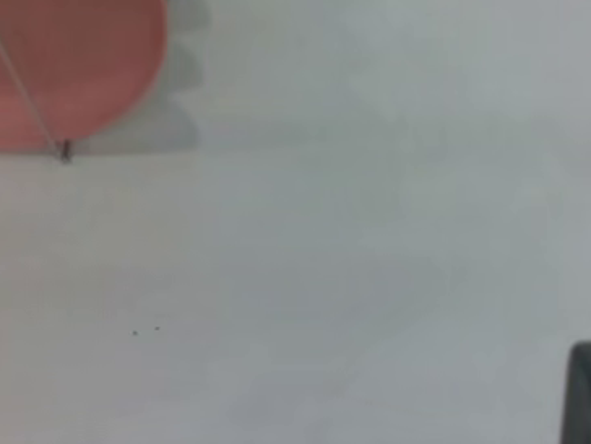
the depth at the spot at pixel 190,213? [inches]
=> 18.6 inches
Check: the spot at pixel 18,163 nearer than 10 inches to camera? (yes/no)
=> No
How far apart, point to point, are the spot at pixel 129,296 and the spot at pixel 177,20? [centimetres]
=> 16.2 centimetres
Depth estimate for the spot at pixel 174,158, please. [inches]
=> 19.1 inches
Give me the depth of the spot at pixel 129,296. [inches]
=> 17.8 inches
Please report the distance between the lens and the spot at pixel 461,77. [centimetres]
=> 51.6 centimetres
